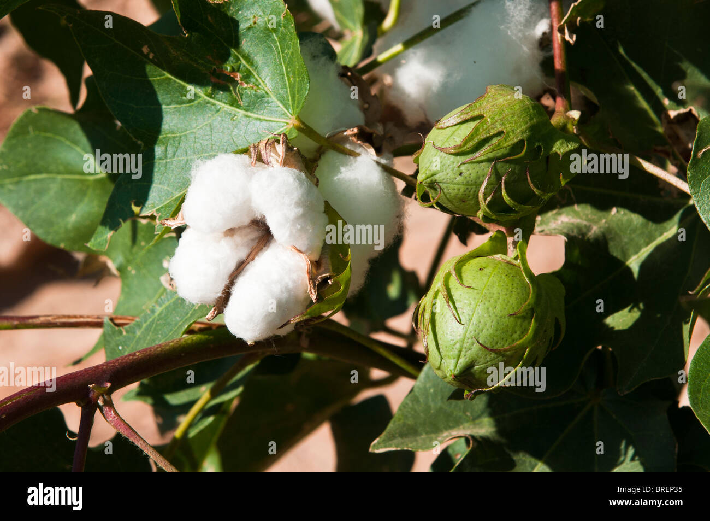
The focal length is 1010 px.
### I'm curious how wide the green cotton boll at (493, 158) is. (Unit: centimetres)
4.3 cm

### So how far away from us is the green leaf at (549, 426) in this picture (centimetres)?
32.9 cm

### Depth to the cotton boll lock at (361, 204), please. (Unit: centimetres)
29.4 cm

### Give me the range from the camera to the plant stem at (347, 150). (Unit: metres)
0.298 m

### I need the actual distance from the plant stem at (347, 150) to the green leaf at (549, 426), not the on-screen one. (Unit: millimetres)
113 mm

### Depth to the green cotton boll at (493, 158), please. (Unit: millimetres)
261 mm

